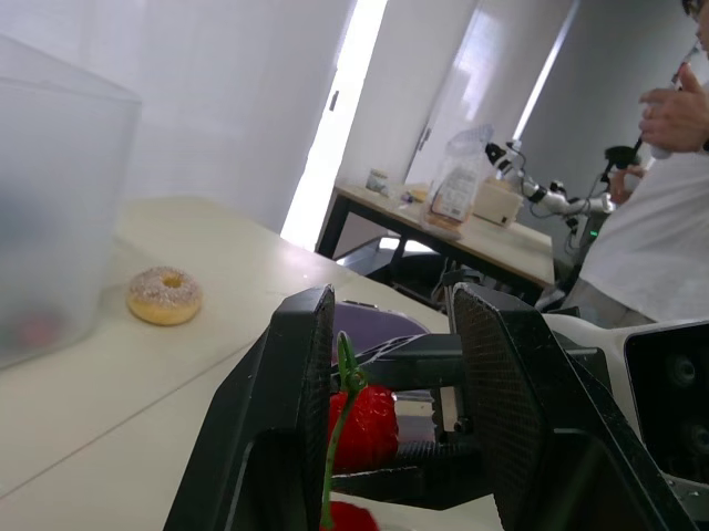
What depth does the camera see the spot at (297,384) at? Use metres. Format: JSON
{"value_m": 0.062}
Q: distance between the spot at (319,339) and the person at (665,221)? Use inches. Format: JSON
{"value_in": 43.4}
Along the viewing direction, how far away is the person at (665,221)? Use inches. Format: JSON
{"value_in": 36.9}
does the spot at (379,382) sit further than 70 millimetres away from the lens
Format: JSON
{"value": true}
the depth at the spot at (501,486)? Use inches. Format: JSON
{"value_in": 2.8}
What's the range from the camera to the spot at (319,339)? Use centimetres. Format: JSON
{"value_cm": 7.6}
